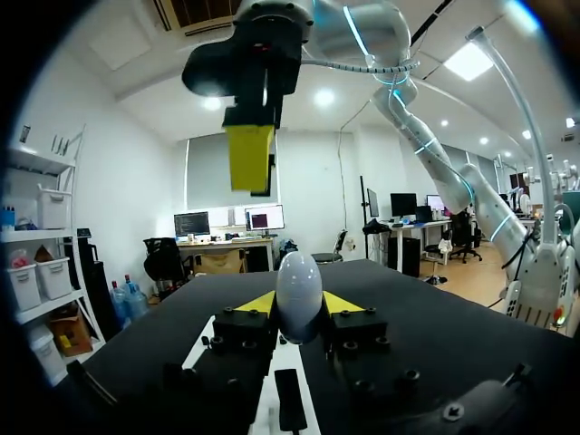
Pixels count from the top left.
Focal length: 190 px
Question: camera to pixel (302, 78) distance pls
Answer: 65.9 in

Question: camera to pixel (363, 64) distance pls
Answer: 53.5 in

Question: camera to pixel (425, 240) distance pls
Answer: 113.4 in

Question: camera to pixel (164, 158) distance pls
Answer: 95.1 in

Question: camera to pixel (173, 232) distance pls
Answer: 105.4 in

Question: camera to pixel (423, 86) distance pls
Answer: 60.3 in

